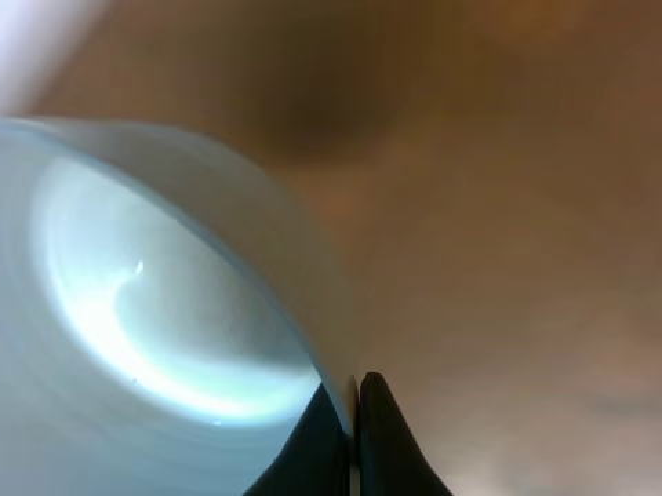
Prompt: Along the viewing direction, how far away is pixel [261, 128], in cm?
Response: 33.8 cm

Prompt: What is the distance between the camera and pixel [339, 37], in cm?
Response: 31.9 cm

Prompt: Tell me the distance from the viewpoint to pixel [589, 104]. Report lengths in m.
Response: 0.265 m

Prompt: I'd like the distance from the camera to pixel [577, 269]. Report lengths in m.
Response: 0.267 m

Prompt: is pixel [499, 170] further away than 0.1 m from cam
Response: Yep

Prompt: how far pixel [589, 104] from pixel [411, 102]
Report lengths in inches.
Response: 4.3 in

